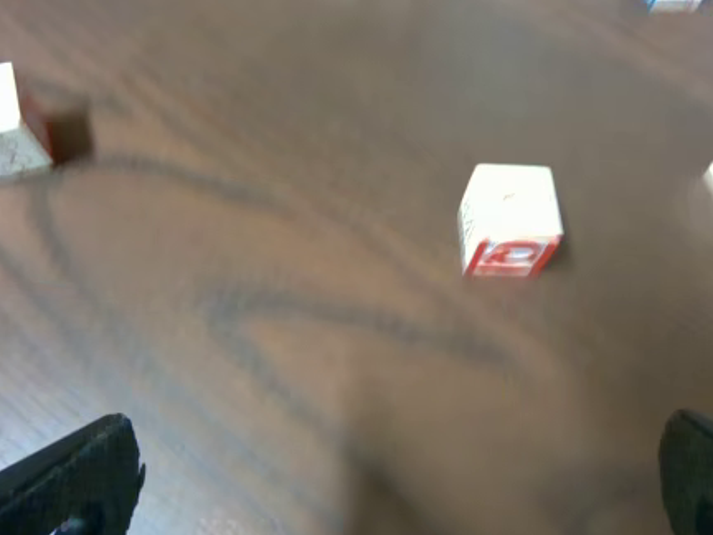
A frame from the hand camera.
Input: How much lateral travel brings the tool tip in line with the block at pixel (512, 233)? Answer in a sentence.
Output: The lateral shift required before the jaws line up with the block at pixel (512, 233) is 4.2 cm right.
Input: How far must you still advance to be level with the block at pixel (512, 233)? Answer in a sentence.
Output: Along where the gripper points, the separation between its tips and the block at pixel (512, 233) is 10.5 cm.
